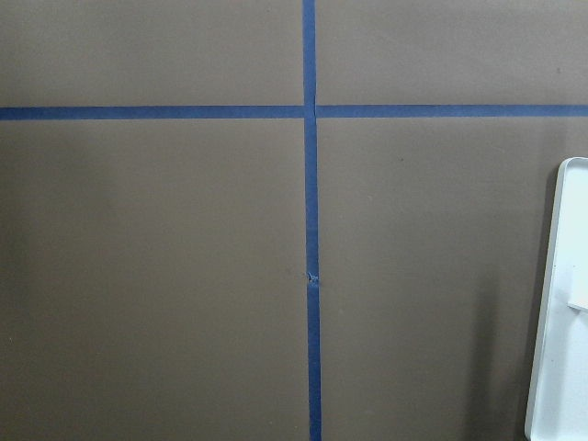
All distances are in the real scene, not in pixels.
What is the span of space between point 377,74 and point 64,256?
0.283 metres

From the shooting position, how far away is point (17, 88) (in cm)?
32.3

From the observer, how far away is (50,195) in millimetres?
328

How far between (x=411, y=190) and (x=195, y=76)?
7.57 inches

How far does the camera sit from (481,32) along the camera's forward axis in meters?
0.343

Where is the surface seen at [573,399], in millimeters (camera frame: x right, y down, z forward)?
(235, 148, 357)

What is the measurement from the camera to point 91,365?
335mm

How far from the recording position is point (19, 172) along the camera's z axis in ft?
1.068

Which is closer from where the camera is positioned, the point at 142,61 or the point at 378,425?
the point at 142,61

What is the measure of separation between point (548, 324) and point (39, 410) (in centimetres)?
41.6

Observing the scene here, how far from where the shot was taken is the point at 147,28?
327 mm

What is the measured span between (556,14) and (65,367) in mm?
484

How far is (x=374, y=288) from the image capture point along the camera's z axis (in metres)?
0.346

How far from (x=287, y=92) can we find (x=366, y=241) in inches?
5.26

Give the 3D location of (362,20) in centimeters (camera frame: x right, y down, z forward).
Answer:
(5.4, -16.0, 33.7)

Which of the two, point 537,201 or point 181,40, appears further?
point 537,201

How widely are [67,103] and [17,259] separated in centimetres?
12.6

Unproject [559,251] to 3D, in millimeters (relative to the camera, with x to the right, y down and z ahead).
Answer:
(218, 23, 352)

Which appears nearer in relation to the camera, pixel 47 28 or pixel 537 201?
pixel 47 28

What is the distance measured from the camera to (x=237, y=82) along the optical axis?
33.3cm

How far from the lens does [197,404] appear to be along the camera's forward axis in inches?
13.42
